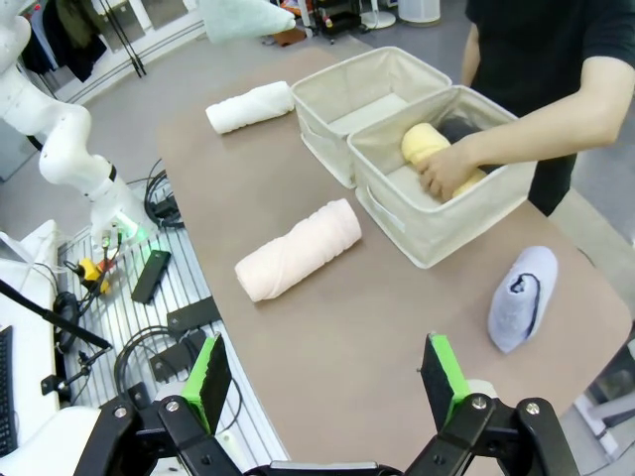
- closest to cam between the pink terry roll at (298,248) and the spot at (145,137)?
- the pink terry roll at (298,248)
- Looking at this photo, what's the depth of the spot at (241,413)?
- 64.6 centimetres
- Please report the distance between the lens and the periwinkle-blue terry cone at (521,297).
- 34.1 centimetres
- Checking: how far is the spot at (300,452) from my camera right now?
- 46.5 centimetres
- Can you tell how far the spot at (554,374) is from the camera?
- 44.1 centimetres
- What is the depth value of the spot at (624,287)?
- 127.7 centimetres
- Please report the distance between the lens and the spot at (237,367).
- 68.7 centimetres
